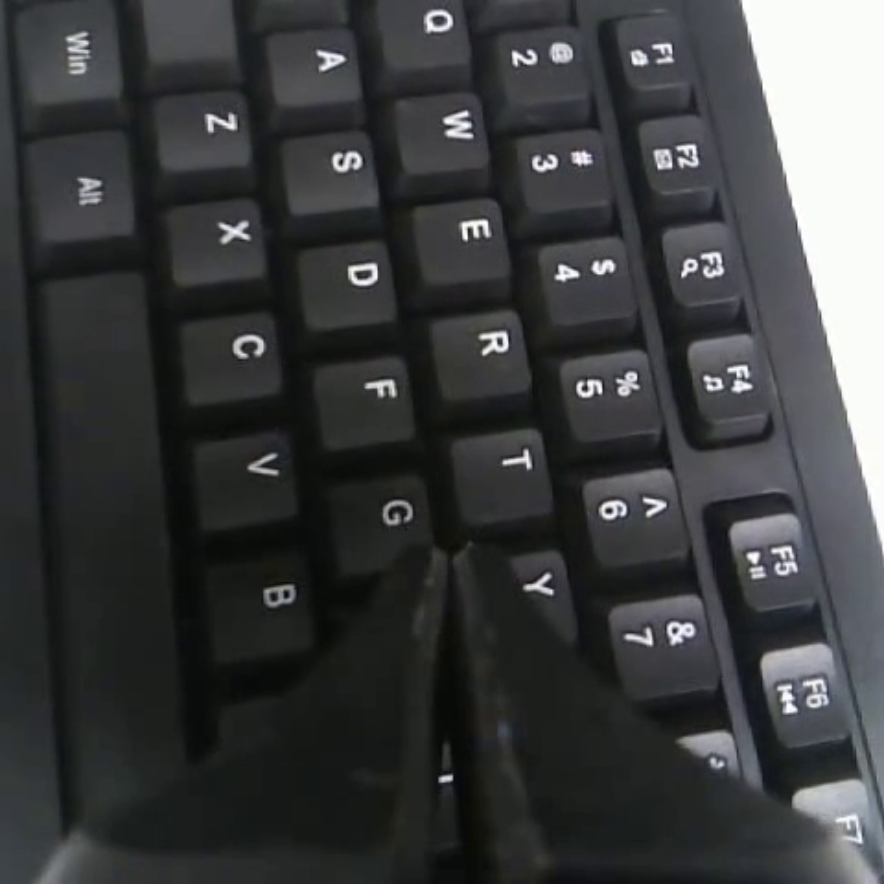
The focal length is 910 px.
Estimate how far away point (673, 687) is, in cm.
13.2
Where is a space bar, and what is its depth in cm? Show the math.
Location: (120, 732)
Opposite edges: (52, 552), (168, 543)
Span in the image = sqrt((168 - 52)^2 + (552 - 543)^2) = 116 px
Actual span: about 1.7 cm
Depth = focal length * actual span / span in the image = 910 * 1.7 / 116 = 13.3 cm
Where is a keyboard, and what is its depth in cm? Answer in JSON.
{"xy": [304, 290], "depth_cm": 14.2}
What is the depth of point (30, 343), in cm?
14.1
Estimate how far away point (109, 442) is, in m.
0.135
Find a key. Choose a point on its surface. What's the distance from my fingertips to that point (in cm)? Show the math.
Where the fingertips would meet: at (449, 660), depth: about 12.0 cm
Key: at (67, 41), depth: about 14.9 cm
Forward = object depth - fingertip depth = 14.9 - 12.0 = 2.9 cm
Right of the fingertips: about -6.2 cm
Down from the fingertips: about -9.3 cm
Straight-line distance = sqrt(forward^2 + right^2 + down^2) = sqrt(2.9^2 + (-6.2)^2 + (-9.3)^2) = 11.5 cm
